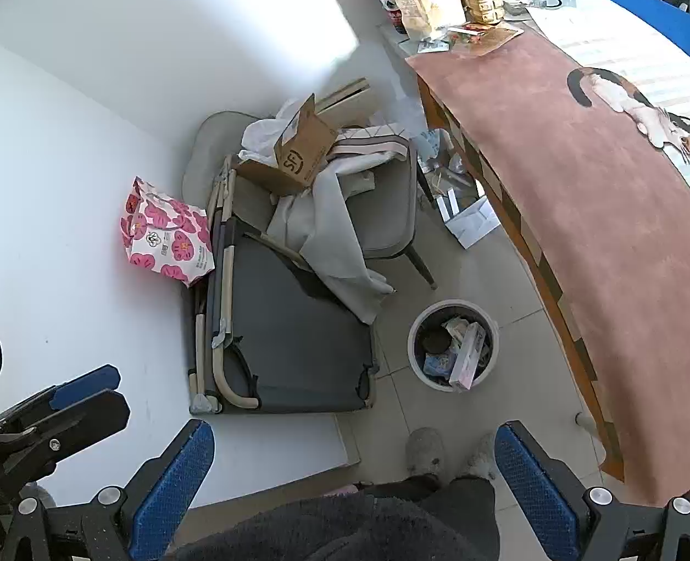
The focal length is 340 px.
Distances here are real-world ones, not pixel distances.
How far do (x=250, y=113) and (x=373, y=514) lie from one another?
1.007 m

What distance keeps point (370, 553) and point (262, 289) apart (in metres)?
0.630

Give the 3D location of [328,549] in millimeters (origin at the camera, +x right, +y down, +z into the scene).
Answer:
(-14, 199, 193)

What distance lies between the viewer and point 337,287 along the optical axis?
984 millimetres

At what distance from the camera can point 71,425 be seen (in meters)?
0.089

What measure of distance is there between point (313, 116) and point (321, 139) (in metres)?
0.064

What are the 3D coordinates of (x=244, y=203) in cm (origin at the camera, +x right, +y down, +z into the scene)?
(-25.5, -20.1, 82.7)

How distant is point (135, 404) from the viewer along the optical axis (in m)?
0.486

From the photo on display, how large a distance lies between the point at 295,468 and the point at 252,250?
0.570 m

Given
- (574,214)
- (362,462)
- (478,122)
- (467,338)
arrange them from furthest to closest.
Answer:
(362,462)
(467,338)
(478,122)
(574,214)

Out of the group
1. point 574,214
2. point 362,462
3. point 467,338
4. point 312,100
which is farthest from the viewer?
point 362,462

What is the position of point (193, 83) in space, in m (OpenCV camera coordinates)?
(-0.406, -0.545, 0.735)

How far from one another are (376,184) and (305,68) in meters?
0.403

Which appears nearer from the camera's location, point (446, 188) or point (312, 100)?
point (312, 100)

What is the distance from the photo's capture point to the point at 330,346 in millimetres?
976

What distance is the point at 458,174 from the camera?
1.225 metres

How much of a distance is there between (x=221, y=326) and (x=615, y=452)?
746 millimetres

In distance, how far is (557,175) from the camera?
16.35 inches

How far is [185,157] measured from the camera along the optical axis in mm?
920

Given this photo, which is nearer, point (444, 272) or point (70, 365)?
point (70, 365)

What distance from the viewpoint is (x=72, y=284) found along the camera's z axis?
0.458m

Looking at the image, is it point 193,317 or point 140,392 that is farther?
point 193,317

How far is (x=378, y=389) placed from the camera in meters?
1.161
